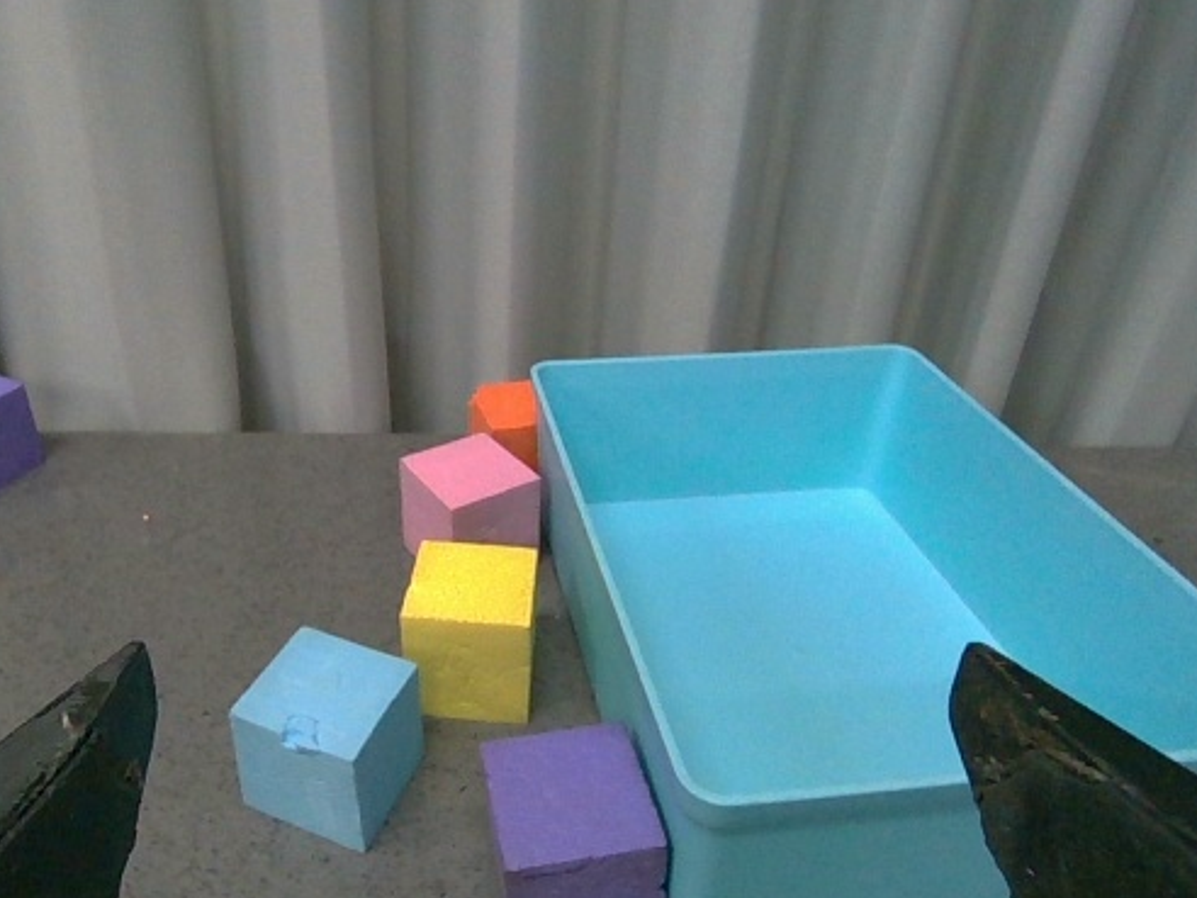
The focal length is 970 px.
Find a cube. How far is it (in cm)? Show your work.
Pixel: (327, 721)
Endpoints: (289, 823), (361, 647)
Apparent size = √((361 - 289)² + (823 - 647)²) = 190 px
Physical size ≈ 8.0 cm
Distance = focal length × physical size / apparent size = 970 × 8.0 / 190 = 40.8 cm
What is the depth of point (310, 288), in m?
0.667
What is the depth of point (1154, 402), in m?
0.686
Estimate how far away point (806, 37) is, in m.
0.621
